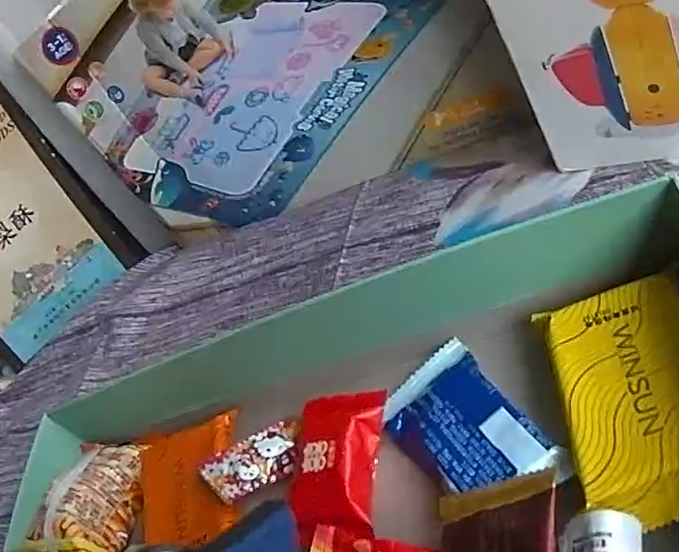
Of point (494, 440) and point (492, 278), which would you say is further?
point (492, 278)

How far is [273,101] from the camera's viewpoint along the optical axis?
429 mm

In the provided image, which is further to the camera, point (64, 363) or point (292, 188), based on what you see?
point (64, 363)

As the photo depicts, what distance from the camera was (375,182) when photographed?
45.0cm

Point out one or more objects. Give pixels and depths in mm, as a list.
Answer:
- blue wrapper (461,434): 250 mm
- yellow packet (646,421): 203 mm

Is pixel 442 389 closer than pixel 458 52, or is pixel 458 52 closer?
pixel 442 389

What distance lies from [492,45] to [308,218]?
17.3cm

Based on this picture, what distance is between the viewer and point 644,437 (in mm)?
200

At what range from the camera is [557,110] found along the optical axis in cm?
32.8

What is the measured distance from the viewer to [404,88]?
409 millimetres

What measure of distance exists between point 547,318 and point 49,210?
17.32 inches

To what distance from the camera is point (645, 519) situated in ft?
0.61

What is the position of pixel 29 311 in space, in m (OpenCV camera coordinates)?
(-0.286, 0.024, 0.556)

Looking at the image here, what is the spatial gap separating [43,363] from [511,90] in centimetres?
44.2

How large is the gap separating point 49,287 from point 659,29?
511 millimetres

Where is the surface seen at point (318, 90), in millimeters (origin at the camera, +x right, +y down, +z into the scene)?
(-17, -120, 419)

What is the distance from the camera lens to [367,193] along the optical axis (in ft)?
1.46

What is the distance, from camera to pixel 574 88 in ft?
1.03
